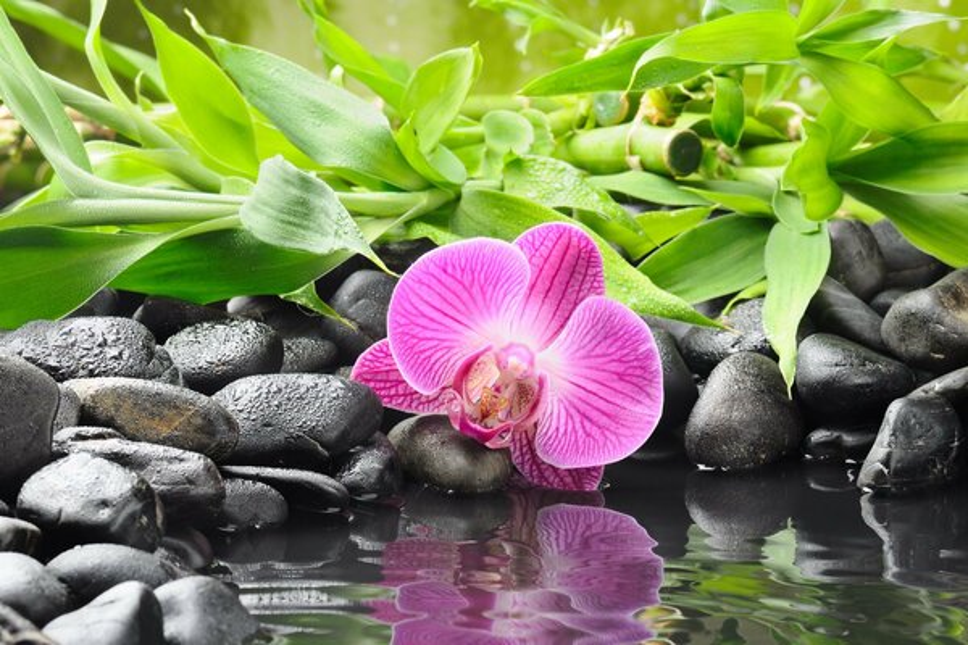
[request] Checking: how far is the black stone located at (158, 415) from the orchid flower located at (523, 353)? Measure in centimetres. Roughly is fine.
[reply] approx 12 centimetres
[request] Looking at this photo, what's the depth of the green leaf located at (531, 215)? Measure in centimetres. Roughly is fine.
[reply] I'd say 73 centimetres.
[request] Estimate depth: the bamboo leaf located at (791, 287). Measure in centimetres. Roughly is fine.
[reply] Close to 72 centimetres.
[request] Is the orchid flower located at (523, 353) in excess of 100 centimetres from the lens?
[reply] nope
